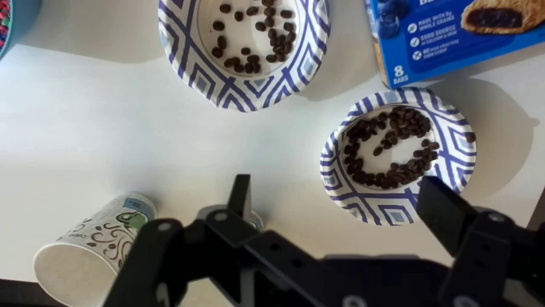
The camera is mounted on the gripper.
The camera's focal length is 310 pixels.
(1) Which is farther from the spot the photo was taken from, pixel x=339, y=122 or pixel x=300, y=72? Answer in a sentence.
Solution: Of pixel x=339, y=122 and pixel x=300, y=72, the one farther from the camera is pixel x=339, y=122.
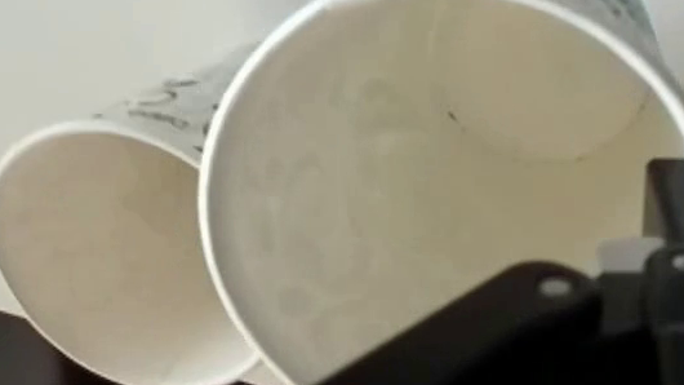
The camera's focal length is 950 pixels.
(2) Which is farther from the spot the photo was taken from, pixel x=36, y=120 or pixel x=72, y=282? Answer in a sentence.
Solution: Of pixel x=36, y=120 and pixel x=72, y=282, the one farther from the camera is pixel x=36, y=120.
